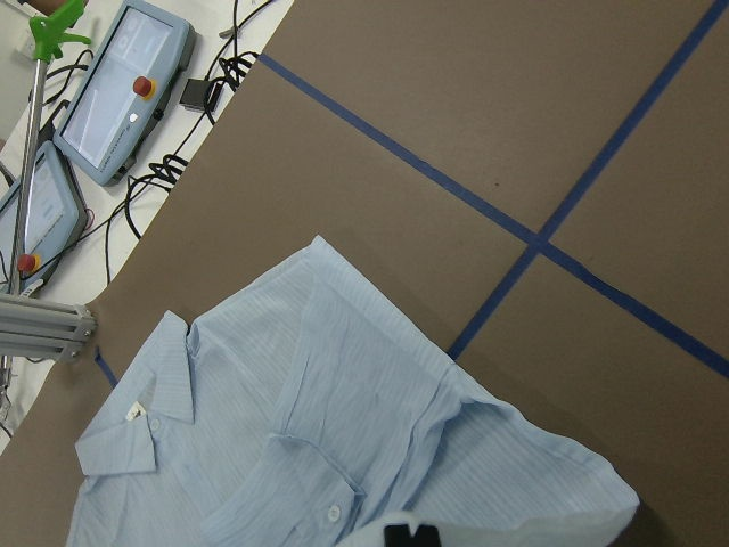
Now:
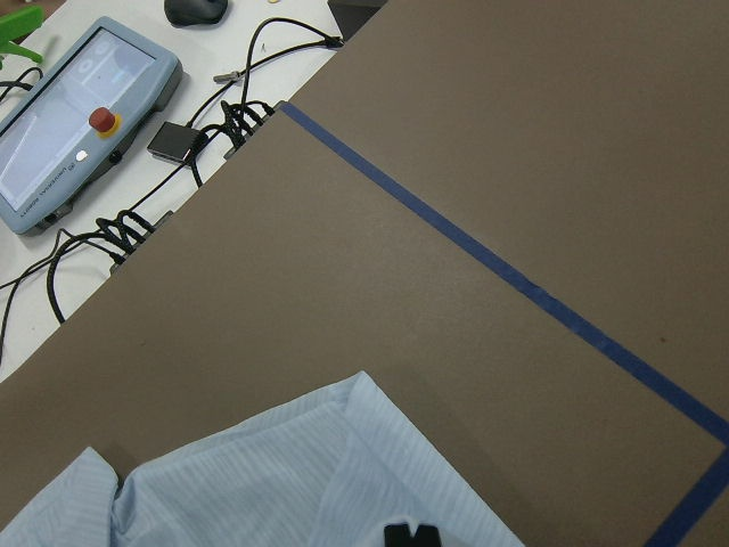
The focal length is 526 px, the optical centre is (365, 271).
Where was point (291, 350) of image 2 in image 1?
[279, 231]
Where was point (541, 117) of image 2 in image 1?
[430, 36]
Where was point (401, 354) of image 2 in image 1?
[344, 222]
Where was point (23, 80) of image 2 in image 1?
[80, 62]
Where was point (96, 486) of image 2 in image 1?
[175, 331]
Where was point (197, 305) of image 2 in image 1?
[220, 212]
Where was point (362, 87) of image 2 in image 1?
[311, 31]
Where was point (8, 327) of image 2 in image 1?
[109, 254]
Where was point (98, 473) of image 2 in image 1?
[175, 324]
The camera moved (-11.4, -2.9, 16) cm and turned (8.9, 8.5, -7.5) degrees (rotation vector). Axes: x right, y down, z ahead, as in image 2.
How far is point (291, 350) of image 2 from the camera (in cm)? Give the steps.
Match in image 1: (279, 231)
Lens distortion: small
Without the rotation = (279, 231) rotated by (-8.9, -8.5, 7.5) degrees = (197, 296)
Disparity in x = 197 - 291 = -94 px
Pixels from centre = 197 - 365 = -168 px
Depth = (focal length * move right - pixels from centre * move ahead) / disparity = (526 * (-11.4) - (-168) * 16) / (-94) = (-5996.4 - (-2688)) / (-94) = -3308.4 / (-94) = 35.2 cm
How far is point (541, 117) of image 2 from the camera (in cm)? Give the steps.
Match in image 1: (430, 36)
Lens distortion: small
Without the rotation = (430, 36) rotated by (-8.9, -8.5, 7.5) degrees = (373, 135)
Disparity in x = 373 - 541 = -168 px
Pixels from centre = 373 - 365 = 8 px
Depth = (focal length * move right - pixels from centre * move ahead) / disparity = (526 * (-11.4) - 8 * 16) / (-168) = (-5996.4 - 128) / (-168) = -6124.4 / (-168) = 36.5 cm
